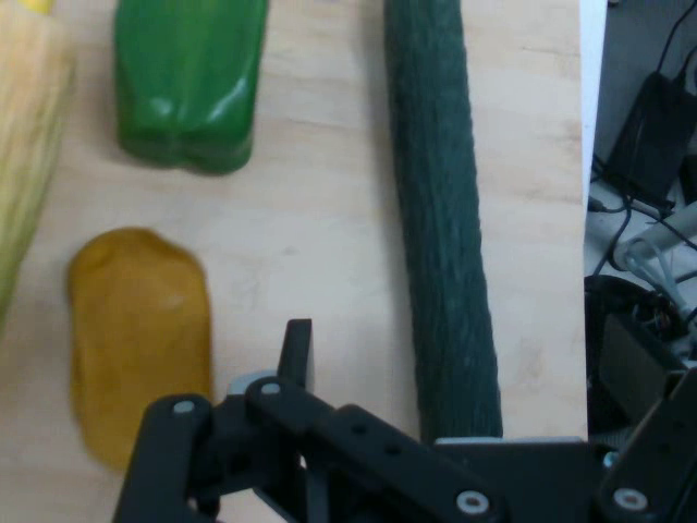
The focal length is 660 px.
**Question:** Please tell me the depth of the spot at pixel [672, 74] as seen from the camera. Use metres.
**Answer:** 1.227 metres, roughly.

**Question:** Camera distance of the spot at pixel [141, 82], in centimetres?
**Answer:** About 26.2 centimetres from the camera.

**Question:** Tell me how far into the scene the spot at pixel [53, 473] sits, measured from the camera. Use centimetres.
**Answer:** I'd estimate 26.5 centimetres.

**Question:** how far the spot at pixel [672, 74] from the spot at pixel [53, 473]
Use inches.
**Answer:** Around 50.1 inches, point to point.

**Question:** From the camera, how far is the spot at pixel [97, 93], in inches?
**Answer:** It's roughly 12.4 inches from the lens.

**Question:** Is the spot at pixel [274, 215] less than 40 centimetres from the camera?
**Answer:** Yep.

